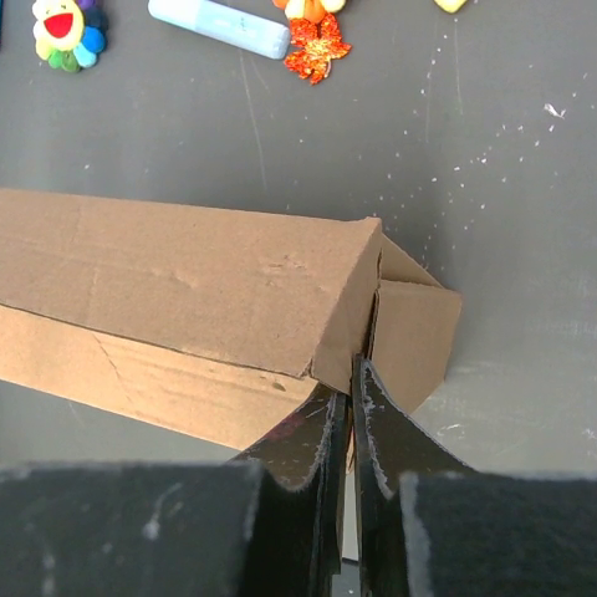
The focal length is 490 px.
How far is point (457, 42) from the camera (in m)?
0.311
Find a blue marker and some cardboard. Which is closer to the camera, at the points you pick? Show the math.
Blue marker: at (255, 34), depth ≈ 34.1 cm
Cardboard: at (188, 320), depth ≈ 14.9 cm
Compare the depths: 14.9 < 34.1
Closer: cardboard
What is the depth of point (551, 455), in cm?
30.3
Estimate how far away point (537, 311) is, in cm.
30.3
